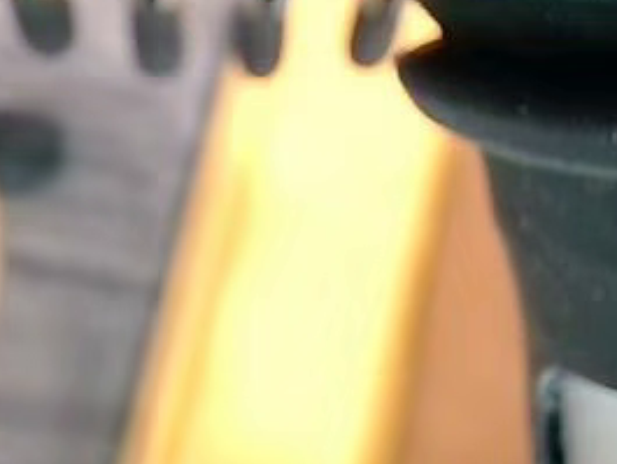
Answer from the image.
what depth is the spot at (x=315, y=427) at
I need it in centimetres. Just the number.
45.4

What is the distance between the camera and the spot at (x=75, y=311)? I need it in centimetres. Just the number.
56.4

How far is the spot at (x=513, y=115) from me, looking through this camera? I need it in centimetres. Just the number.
6.6

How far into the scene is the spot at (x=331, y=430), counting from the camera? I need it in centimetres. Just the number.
46.0

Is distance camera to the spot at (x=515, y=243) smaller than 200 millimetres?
yes

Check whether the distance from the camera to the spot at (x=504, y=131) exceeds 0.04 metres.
yes

